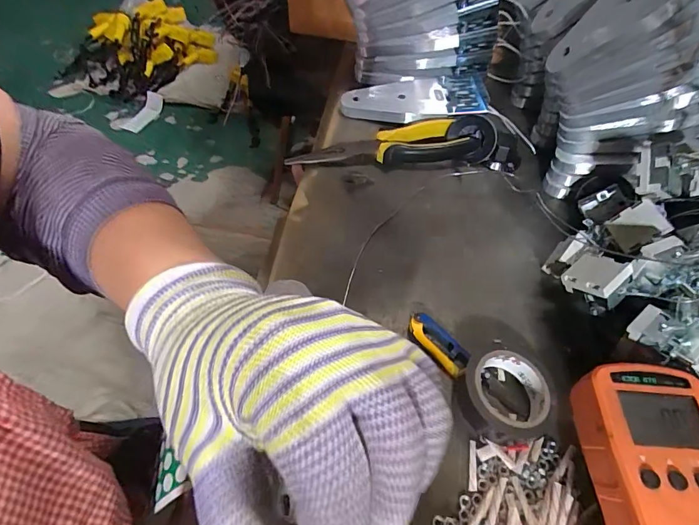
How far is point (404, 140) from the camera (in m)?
0.398
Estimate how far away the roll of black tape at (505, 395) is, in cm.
26.7
